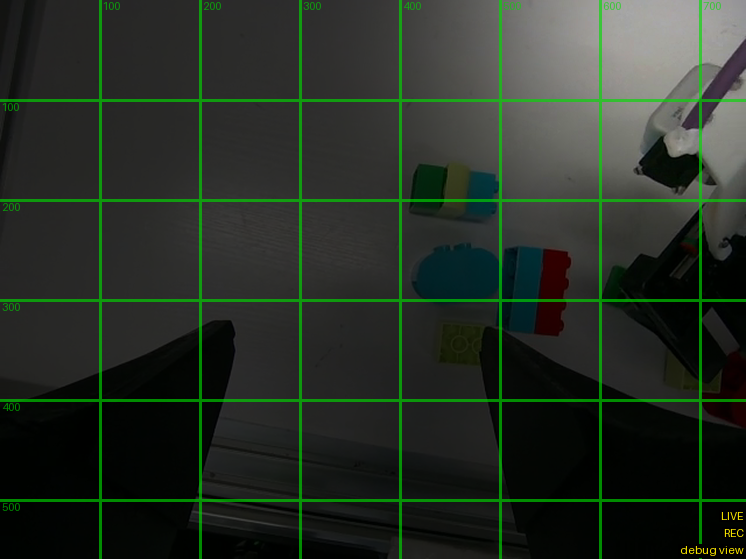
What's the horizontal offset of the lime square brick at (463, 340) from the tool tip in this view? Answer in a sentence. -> Seen from the wrist camera, the lime square brick at (463, 340) is offset from the fingertips by 73 millimeters to the right.
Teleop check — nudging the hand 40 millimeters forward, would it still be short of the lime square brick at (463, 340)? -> yes
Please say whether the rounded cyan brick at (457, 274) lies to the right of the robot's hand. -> yes
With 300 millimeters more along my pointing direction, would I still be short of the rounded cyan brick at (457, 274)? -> no
